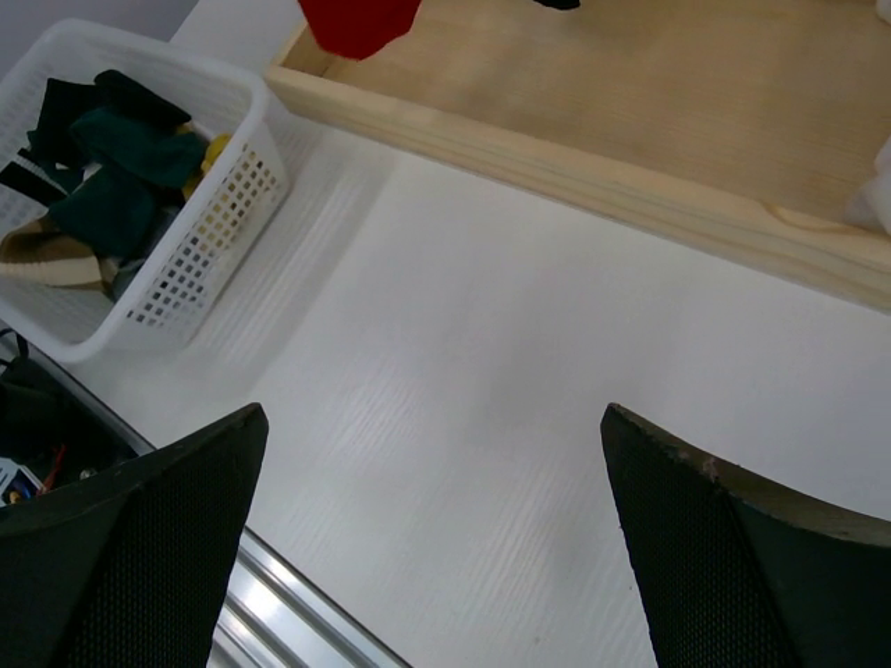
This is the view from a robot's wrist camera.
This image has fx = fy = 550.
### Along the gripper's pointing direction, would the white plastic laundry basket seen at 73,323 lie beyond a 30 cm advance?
No

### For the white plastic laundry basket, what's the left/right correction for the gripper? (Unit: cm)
Left: 30.6 cm

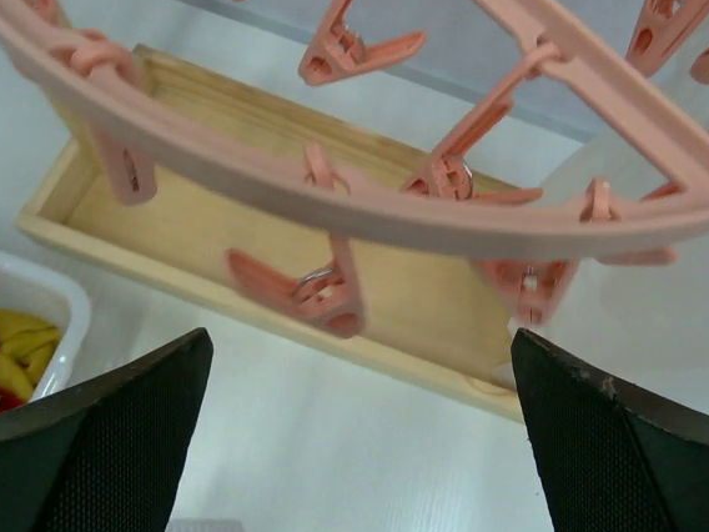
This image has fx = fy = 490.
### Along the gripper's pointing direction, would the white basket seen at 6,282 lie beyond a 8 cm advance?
Yes

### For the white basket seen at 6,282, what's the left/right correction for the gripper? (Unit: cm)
Left: 29.9 cm

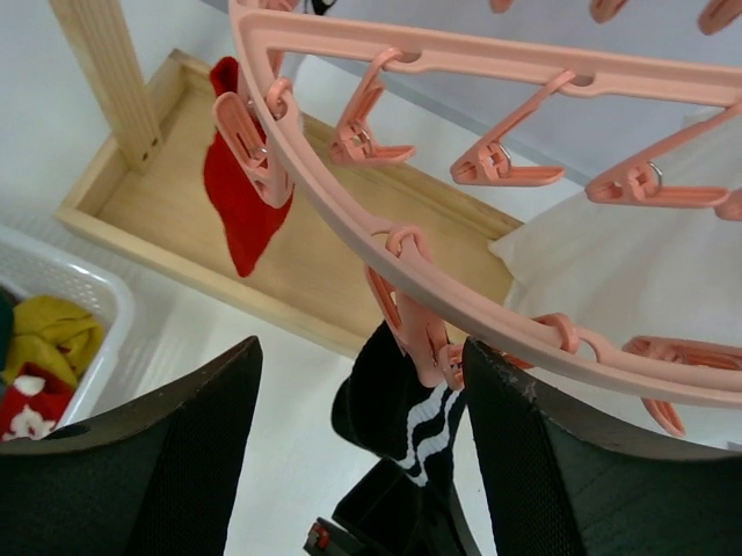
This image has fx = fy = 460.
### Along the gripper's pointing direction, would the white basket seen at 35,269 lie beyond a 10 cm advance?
Yes

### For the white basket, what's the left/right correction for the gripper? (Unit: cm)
Left: 29.6 cm

